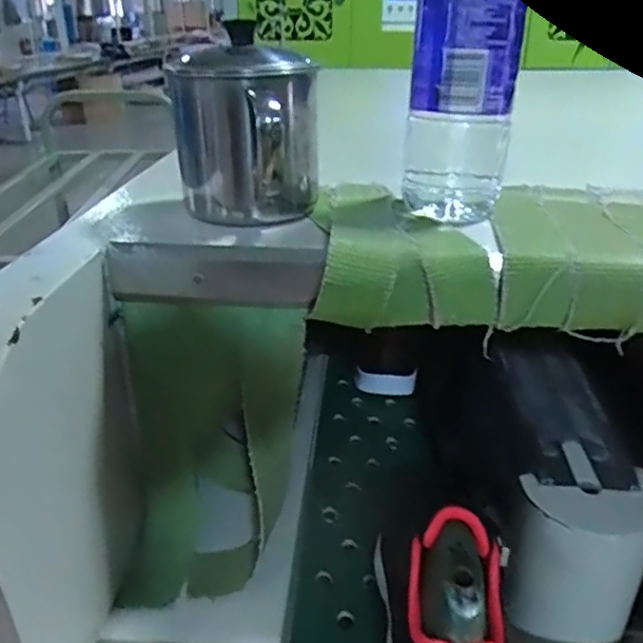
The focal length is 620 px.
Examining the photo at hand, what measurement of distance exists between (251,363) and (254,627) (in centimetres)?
15.0

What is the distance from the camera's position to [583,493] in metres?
0.46

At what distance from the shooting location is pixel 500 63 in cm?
35.2

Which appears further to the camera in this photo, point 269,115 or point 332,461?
point 332,461

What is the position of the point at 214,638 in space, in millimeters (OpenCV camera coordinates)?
(-61, 180, 353)

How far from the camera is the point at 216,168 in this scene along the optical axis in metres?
0.39

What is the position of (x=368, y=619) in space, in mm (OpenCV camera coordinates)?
(32, 201, 421)

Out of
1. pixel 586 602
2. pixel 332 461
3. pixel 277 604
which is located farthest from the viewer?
pixel 332 461

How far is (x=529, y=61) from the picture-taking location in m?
1.65

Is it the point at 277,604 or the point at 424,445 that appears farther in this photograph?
the point at 424,445

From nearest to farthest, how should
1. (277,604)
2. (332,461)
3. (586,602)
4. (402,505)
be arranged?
(277,604), (586,602), (402,505), (332,461)

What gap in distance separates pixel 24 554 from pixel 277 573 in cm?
14.4

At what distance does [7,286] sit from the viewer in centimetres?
29.6

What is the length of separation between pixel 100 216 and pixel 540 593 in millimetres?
410

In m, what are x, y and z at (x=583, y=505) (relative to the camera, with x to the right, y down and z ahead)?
(0.189, 0.132, 0.449)

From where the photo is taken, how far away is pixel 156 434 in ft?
1.26

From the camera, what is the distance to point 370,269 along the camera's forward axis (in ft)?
1.05

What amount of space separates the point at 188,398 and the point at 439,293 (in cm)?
16.2

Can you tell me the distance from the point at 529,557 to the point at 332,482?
0.567 feet

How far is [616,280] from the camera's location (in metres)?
0.31

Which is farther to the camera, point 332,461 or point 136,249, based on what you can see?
point 332,461

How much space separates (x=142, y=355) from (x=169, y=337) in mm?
22

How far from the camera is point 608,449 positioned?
0.50 meters
